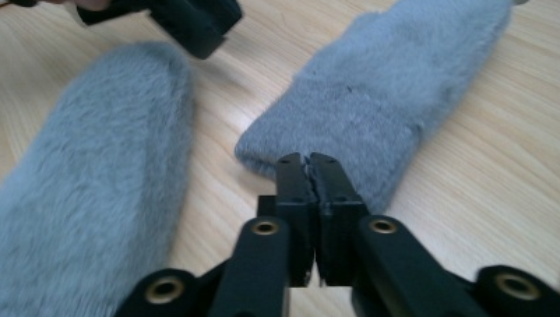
I'm trying to figure out if the spot at (328,229) or the spot at (144,105) is closer to the camera. Which?
the spot at (328,229)
What is the depth value of the spot at (197,154)? Write numbers in words.
eighteen centimetres
Is the spot at (183,240) nearer the camera than the spot at (474,124), or is it the reverse?
the spot at (183,240)
how far between the spot at (197,154) and the spot at (144,105)
Write numbers in words.
four centimetres
What's the distance to the spot at (285,136) from the camera position? Write numbers in words.
fifteen centimetres
Where along the depth axis is the spot at (362,28), counting from the camera? Write numbers in words.
twenty centimetres
How far is the spot at (474,124) from the spot at (362,28)? Write numbers in words.
nine centimetres
